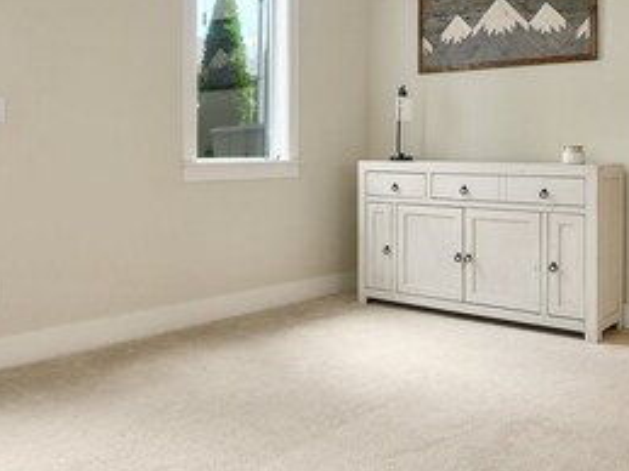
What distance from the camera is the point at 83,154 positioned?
371cm

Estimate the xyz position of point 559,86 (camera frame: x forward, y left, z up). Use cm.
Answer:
(438, -144, 88)

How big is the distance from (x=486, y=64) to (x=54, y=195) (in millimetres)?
2667

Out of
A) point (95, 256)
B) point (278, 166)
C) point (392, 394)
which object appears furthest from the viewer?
point (278, 166)

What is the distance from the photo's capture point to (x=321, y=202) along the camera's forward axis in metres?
5.05

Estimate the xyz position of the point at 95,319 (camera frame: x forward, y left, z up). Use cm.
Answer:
(384, 106, -39)

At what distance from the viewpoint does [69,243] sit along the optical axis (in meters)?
3.70

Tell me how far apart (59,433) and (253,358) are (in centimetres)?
109

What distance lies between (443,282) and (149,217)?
170 centimetres

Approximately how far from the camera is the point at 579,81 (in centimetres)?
430

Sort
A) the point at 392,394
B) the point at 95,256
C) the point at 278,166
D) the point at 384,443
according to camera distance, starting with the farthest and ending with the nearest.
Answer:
1. the point at 278,166
2. the point at 95,256
3. the point at 392,394
4. the point at 384,443

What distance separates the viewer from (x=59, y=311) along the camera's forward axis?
3.70 metres

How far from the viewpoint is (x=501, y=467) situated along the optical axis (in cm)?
239

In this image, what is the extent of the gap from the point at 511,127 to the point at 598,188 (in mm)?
926

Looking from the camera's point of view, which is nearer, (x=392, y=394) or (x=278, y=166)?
(x=392, y=394)

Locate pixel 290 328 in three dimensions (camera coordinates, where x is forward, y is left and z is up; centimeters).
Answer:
(421, 12, -49)

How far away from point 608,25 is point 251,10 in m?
2.09

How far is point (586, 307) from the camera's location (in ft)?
12.9

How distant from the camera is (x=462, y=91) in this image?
15.8 feet

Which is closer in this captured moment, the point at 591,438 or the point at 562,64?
the point at 591,438

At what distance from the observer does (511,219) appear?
4136 millimetres

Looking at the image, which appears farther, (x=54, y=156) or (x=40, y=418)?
(x=54, y=156)

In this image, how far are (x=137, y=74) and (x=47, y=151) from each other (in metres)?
0.63
